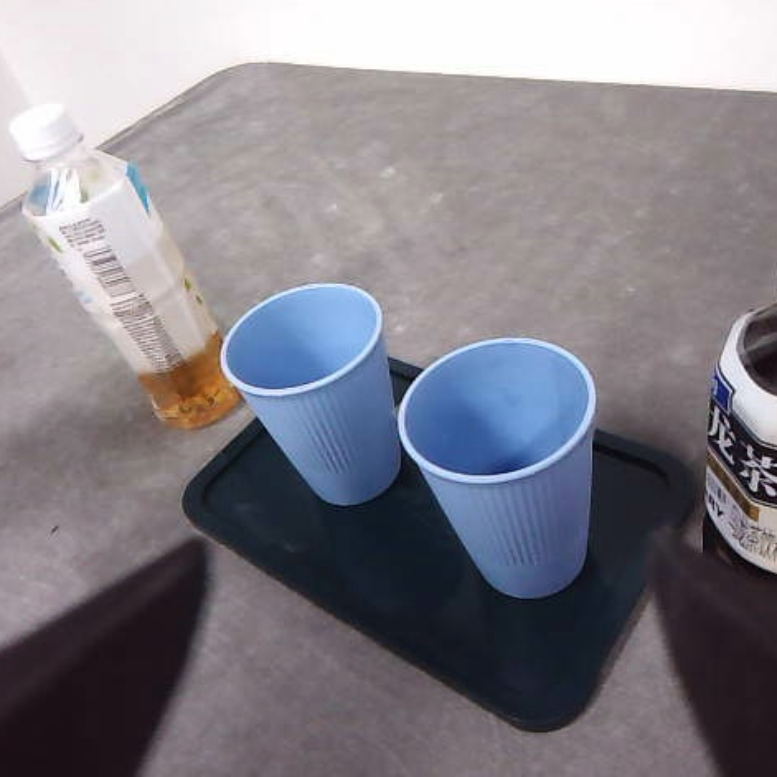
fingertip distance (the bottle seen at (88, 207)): 33.4 cm.
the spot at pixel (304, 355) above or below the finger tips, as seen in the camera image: Above.
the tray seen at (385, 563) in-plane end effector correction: Left: 2.3 cm, then down: 15.9 cm.
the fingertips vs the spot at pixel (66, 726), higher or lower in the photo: Higher.
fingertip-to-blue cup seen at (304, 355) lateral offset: Left: 6.8 cm.
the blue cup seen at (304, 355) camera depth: 40.2 cm.
